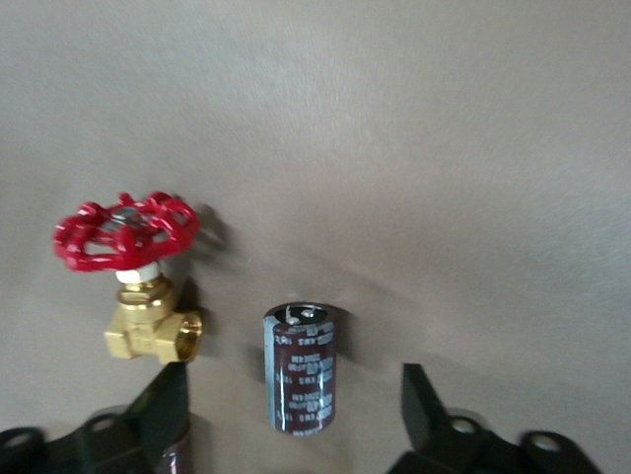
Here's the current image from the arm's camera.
If the camera wanted to lean toward the brass valve, which way would it lean, right or left?
Answer:
left
Pushing the brass valve from its left side in the image, would it travel toward the edge or the middle of the photo?
Answer:
the middle
If the photo is rotated 90 degrees clockwise, which ends up farther right: the brass valve or the dark brown capacitor?
Answer:
the brass valve
With y measured upward from the image's bottom edge, is the y of the brass valve less than the y of the dark brown capacitor?
Answer:
no
